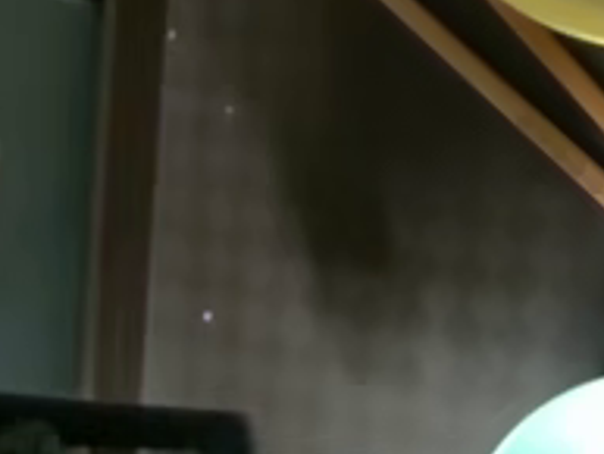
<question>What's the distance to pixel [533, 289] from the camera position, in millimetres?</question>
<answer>Roughly 295 millimetres</answer>
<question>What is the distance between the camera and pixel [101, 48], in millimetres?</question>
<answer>Roughly 392 millimetres</answer>
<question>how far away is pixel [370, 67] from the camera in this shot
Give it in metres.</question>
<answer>Roughly 0.324 metres</answer>
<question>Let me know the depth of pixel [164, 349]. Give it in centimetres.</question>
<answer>Roughly 38.7 centimetres</answer>
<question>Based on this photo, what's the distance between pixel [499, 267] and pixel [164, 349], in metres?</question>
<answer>Roughly 0.138 metres</answer>
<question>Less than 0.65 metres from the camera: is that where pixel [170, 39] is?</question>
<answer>Yes</answer>
